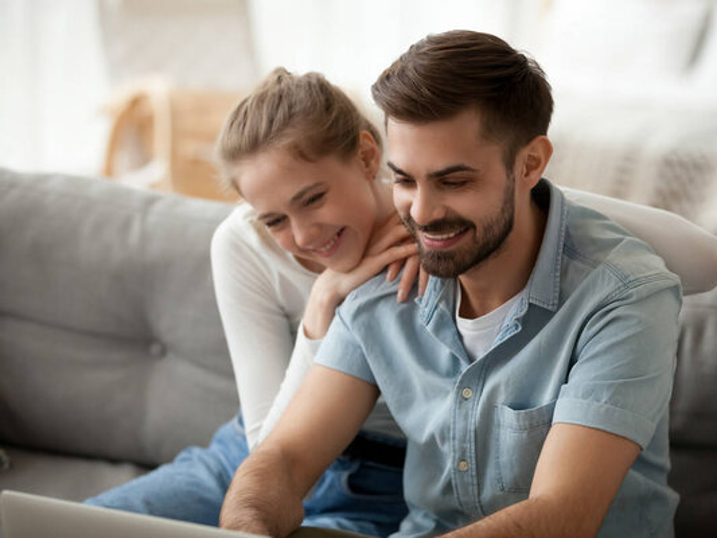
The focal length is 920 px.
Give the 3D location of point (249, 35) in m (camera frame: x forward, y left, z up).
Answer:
(4.00, 0.47, 1.01)

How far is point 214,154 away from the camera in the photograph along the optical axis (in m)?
1.50

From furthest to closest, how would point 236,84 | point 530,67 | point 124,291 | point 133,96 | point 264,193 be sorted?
point 236,84 → point 133,96 → point 124,291 → point 264,193 → point 530,67

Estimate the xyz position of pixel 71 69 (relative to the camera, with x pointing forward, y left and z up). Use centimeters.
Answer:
(366, 113, 79)

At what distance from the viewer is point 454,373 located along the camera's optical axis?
50.8 inches

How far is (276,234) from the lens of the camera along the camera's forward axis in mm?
1459

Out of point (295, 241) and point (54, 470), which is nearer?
point (295, 241)

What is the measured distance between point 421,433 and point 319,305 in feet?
0.90

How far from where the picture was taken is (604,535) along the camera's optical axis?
1213 millimetres

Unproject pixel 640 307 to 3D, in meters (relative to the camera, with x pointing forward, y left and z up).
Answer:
(1.13, -0.35, -0.05)

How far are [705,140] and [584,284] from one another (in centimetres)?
236

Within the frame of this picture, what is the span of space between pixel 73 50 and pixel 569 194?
2.80 m

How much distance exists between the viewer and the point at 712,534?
151 centimetres

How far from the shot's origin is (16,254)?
187cm

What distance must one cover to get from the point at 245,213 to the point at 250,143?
21cm

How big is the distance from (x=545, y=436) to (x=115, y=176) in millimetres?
2505

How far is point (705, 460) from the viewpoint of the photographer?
150 centimetres

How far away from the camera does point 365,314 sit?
54.0 inches

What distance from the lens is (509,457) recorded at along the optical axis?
1.22 meters

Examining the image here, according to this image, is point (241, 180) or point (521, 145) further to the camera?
point (241, 180)

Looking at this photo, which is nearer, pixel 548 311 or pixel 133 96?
pixel 548 311

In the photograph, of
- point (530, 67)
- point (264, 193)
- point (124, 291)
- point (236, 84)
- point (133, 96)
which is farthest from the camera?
point (236, 84)

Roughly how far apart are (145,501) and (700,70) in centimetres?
335
